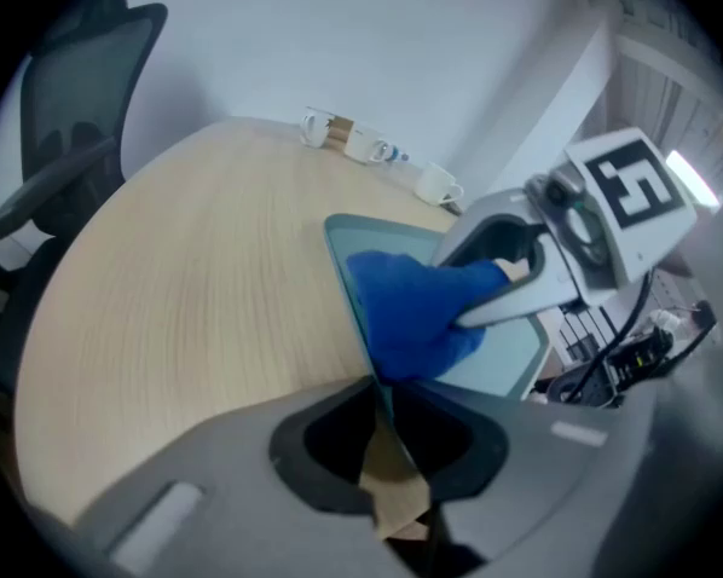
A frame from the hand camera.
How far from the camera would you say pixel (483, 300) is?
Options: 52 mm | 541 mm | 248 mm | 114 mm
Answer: 114 mm
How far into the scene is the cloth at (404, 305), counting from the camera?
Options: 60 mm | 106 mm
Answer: 106 mm
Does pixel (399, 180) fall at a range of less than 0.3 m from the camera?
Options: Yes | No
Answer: No
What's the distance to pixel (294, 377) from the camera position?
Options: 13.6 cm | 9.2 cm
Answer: 9.2 cm
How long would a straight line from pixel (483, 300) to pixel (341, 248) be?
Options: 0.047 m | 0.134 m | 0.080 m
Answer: 0.134 m
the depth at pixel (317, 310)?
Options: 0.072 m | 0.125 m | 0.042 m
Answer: 0.125 m
